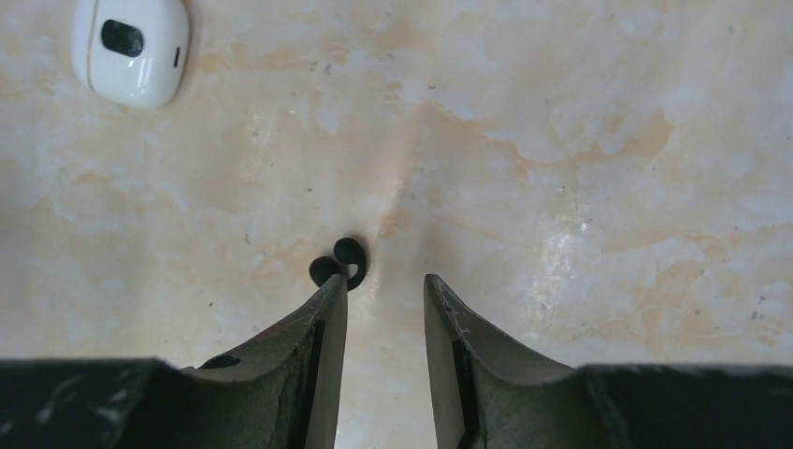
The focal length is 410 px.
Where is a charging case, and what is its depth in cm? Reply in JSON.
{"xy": [130, 36], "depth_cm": 16.4}
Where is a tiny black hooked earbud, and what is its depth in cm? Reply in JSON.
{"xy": [348, 250], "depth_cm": 18.5}
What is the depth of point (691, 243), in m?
0.168
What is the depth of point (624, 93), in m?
0.163
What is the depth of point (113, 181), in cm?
20.2
